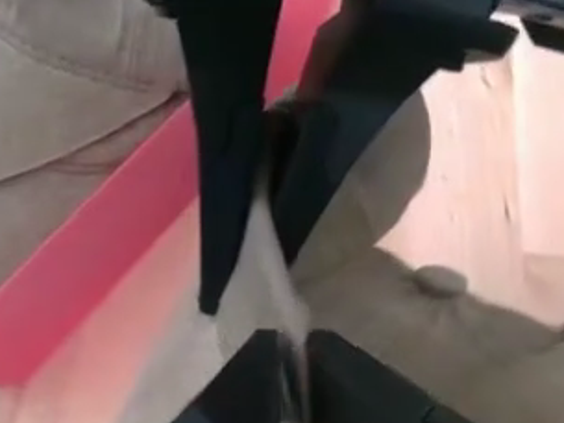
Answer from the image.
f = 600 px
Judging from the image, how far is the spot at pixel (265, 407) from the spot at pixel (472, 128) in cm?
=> about 25.2 cm
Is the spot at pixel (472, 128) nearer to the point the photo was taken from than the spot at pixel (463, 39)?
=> no
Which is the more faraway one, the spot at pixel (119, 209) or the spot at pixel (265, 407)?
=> the spot at pixel (119, 209)
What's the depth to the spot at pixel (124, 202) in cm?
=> about 23.6 cm
